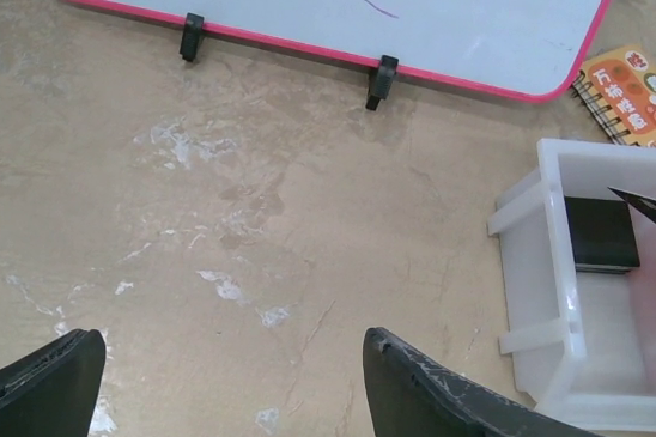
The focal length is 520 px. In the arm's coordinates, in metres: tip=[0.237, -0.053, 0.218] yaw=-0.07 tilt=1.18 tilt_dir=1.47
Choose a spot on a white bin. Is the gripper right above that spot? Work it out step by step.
White bin: at (632, 350)
Spot straight below the gripper: (218, 397)
Gap right in the picture ~ 0.302 m
Gap up in the picture ~ 0.036 m
Picture right, in the arm's axes = (cos(yaw), sin(yaw)) = (cos(-0.07), sin(-0.07)) = (0.998, -0.070)
Picture up, in the arm's axes = (-sin(yaw), cos(yaw)) = (0.070, 0.998)
Move = gap right * picture right + gap up * picture up = 0.302 * (0.998, -0.070) + 0.036 * (0.070, 0.998) = (0.304, 0.015) m
New position = tip + move = (0.237, -0.053) + (0.304, 0.015) = (0.541, -0.038) m
Distance to move = sqrt(0.304**2 + 0.015**2) = 0.304 m
Lined up (within 0.02 m)? 0.304 >= 0.02, so no
